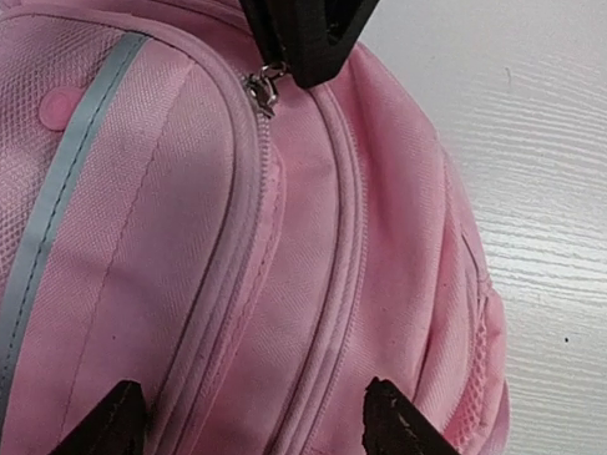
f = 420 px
- After a quarter turn clockwise of the image, which of the metal zip slider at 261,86 or the grey reflective strip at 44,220 lies closer to the right edge? Return JSON.
- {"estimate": "the metal zip slider"}
- Looking from the camera, where would a wedge on the grey reflective strip stop it from drifting sideways into the metal zip slider, right or left? Return JSON.
- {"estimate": "right"}
- If the image were mirrored left to right before planning, on which side, left or right, would the grey reflective strip appear? Return JSON.
- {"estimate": "right"}
- If a hand at the photo's centre reaches for the bag at 105,216, does it go left or right? Return JSON.
- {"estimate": "left"}
